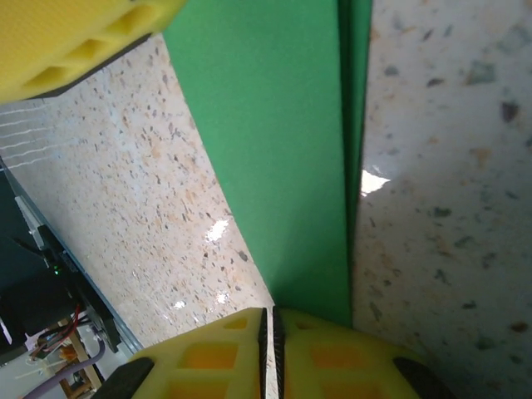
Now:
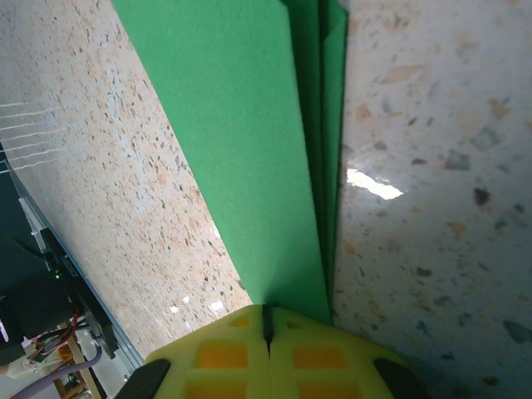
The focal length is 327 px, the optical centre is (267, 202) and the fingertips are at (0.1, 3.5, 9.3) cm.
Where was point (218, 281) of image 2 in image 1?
[218, 255]
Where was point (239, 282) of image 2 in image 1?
[241, 253]
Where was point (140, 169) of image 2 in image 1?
[132, 145]
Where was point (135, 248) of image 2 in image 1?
[132, 232]
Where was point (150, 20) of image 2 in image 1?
out of view
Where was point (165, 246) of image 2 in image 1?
[162, 225]
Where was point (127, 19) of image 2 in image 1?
out of view
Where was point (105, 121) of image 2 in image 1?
[95, 97]
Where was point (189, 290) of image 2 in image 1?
[188, 270]
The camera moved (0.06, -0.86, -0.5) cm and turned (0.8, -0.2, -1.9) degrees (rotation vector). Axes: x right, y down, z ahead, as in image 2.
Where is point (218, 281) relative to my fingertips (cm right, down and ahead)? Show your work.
Match in image 1: (218, 255)
Lens distortion: small
Corrected for the turn = (218, 255) rotated by (-0.8, 0.2, 1.9) degrees = (217, 258)
Parallax in y = 258 − 281 = -23 px
Pixels from centre = 258 − 202 = 56 px
Depth = (focal length × move down − pixels from centre × move ahead) ÷ parallax = (327 × (-0.86) − 56 × (-0.5)) ÷ (-23) = (-281.22 − (-28)) ÷ (-23) = -253.22 ÷ (-23) = 11.0 cm
Right of the camera = (x − centre x) × depth ÷ focal length = (218 − 267) × 11.0 ÷ 327 = -1.6 cm
Down from the camera = (y − centre y) × depth ÷ focal length = (281 − 202) × 11.0 ÷ 327 = 2.7 cm
From the fingertips = (right, down, depth) − fingertips = (-1.6, 2.7, 11.0) − (0.1, 3.5, 9.3) = (-1.7, -0.8, 1.7) cm
Is that point where the fingertips would close? no
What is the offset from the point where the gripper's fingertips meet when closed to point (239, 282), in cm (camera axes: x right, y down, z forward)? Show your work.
Match in image 1: (241, 253)
Lens distortion: small
Corrected for the turn = (241, 253) rotated by (-0.8, 0.2, 1.9) degrees = (240, 257)
Parallax in y = 257 − 282 = -25 px
Pixels from centre = 257 − 202 = 55 px
Depth = (focal length × move down − pixels from centre × move ahead) ÷ parallax = (327 × (-0.86) − 55 × (-0.5)) ÷ (-25) = (-281.22 − (-27.5)) ÷ (-25) = -253.72 ÷ (-25) = 10.1 cm
Right of the camera = (x − centre x) × depth ÷ focal length = (239 − 267) × 10.1 ÷ 327 = -0.9 cm
Down from the camera = (y − centre y) × depth ÷ focal length = (282 − 202) × 10.1 ÷ 327 = 2.5 cm
From the fingertips = (right, down, depth) − fingertips = (-0.9, 2.5, 10.1) − (0.1, 3.5, 9.3) = (-1.0, -1.0, 0.8) cm
Is that point where the fingertips would close? maybe
